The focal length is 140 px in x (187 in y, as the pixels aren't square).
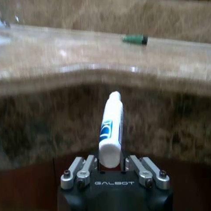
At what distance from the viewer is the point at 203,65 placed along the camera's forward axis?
400mm

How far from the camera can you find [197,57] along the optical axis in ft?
1.476

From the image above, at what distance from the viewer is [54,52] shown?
39.0 cm

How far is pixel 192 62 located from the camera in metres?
0.407
